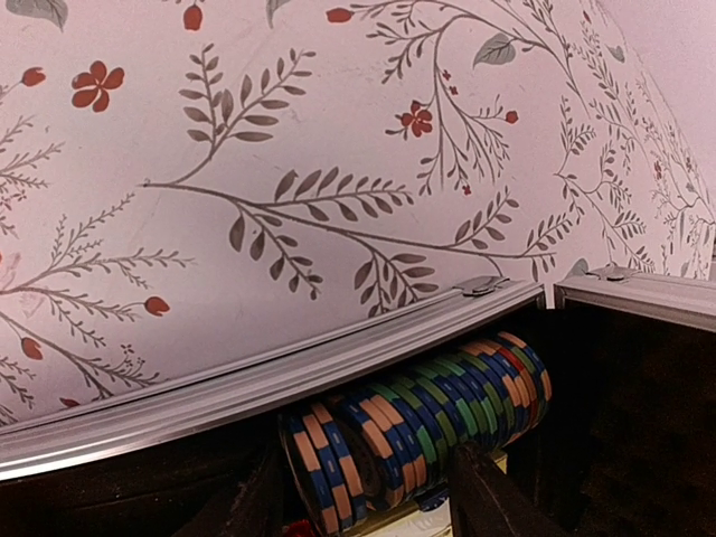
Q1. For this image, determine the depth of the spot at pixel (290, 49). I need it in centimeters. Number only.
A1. 10.9

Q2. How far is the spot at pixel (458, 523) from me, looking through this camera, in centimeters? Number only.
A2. 8.6

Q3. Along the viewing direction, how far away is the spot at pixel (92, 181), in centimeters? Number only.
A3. 8.8

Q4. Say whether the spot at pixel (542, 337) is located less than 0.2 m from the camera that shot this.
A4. yes

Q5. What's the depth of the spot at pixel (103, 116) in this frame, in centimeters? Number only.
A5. 8.8

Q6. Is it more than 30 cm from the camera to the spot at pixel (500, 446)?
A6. no

